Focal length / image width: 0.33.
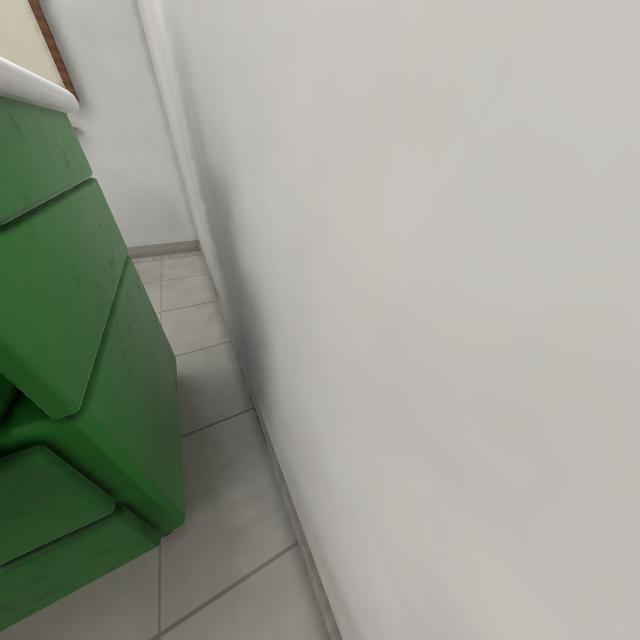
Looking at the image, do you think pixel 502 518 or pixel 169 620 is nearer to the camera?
pixel 502 518

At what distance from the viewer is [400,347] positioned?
0.292 feet

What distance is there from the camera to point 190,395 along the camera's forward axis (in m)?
0.883

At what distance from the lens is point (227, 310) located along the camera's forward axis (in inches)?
37.56

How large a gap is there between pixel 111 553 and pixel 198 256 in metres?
1.887

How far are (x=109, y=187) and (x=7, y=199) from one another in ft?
6.085

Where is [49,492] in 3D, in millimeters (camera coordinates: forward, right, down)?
(288, -328, 209)

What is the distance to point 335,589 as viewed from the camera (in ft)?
1.127

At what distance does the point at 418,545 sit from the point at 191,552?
69.9 centimetres

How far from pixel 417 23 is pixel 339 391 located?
0.149 m

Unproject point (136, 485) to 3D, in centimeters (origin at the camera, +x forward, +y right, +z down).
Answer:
(39.1, -30.1, 27.2)

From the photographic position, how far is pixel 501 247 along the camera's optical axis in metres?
0.052

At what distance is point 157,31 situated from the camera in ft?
2.096

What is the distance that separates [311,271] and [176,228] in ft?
7.170

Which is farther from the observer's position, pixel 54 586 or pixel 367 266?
pixel 54 586

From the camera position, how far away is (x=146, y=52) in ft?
4.464

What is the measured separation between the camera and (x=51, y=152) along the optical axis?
0.388 m

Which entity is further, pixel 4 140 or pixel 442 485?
pixel 4 140

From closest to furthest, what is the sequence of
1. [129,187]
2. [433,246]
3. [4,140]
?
1. [433,246]
2. [4,140]
3. [129,187]

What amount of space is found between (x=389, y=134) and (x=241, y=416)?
89.6 cm

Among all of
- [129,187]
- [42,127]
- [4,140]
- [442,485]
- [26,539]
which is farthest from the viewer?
[129,187]

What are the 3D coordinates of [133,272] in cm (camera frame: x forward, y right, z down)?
(67.0, -52.5, -13.4)

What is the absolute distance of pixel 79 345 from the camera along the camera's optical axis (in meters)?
0.316
